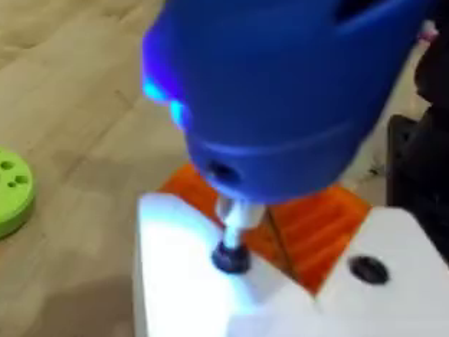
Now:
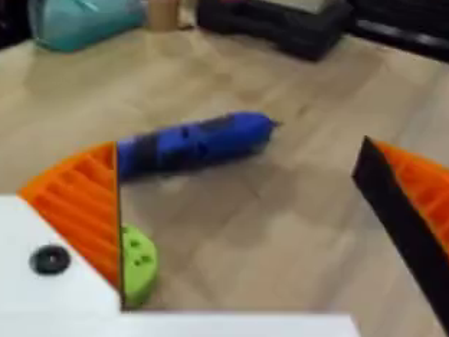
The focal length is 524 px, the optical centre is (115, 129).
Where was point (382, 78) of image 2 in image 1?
out of view
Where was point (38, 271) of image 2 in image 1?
on the gripper
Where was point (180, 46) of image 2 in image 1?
out of view
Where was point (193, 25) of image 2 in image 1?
out of view
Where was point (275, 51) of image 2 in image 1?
out of view
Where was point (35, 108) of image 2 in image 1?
out of view
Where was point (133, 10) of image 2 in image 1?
out of view
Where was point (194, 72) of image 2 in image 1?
out of view
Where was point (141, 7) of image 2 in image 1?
out of view
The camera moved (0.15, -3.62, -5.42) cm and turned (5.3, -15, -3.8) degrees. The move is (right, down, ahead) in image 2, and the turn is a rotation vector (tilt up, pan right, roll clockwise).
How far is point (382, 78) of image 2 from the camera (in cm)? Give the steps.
In image 1: out of view, so can't triangulate
Estimated depth ≈ 79.7 cm
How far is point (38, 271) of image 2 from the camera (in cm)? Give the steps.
In image 1: it moves with the camera, so can't triangulate
Estimated depth ≈ 10.5 cm
